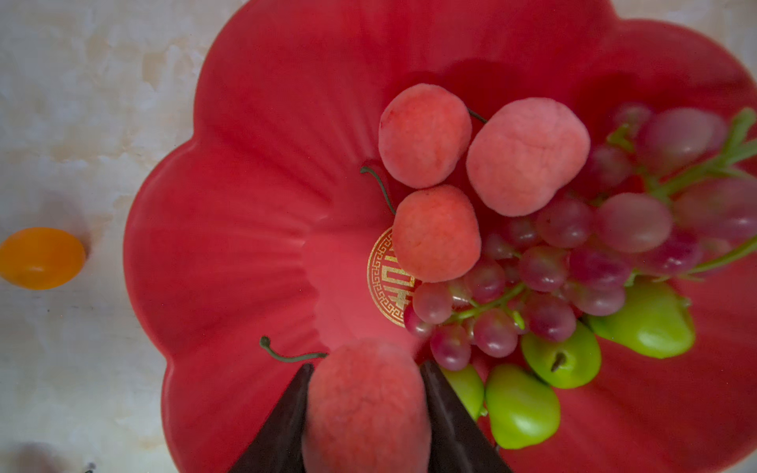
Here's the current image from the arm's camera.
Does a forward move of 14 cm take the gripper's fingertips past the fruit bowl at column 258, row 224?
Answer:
Yep.
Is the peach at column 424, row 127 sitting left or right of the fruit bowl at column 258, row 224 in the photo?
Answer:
Right.
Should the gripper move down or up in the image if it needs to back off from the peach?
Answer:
Down.
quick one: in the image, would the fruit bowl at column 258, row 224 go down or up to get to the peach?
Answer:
Up.
